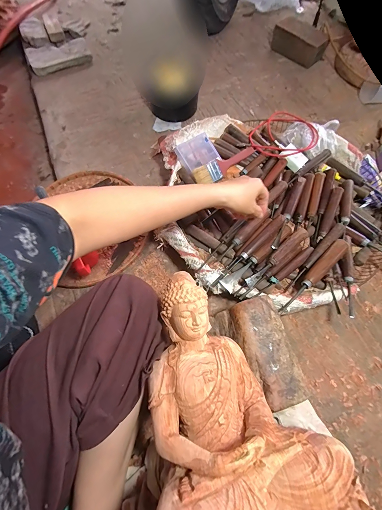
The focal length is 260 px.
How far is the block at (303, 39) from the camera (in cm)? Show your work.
Endpoints: (273, 28), (323, 54)
True span ≈ 19.6 cm
Apparent span = √((323 - 273)² + (54 - 28)²) = 56 px
Distance from the camera = focal length · true span / apparent span = 260 · 19.6 / 56 = 91.0 cm
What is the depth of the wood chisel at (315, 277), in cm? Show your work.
Endpoints: (346, 241), (278, 311)
True span ≈ 18.2 cm
Apparent span = √((346 - 278)² + (311 - 241)²) = 98 px
Distance from the camera = focal length · true span / apparent span = 260 · 18.2 / 98 = 48.3 cm
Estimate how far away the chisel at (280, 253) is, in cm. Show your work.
Endpoints: (249, 287), (306, 230)
True span ≈ 15.6 cm
Apparent span = √((306 - 249)² + (287 - 230)²) = 81 px
Distance from the camera = focal length · true span / apparent span = 260 · 15.6 / 81 = 50.1 cm
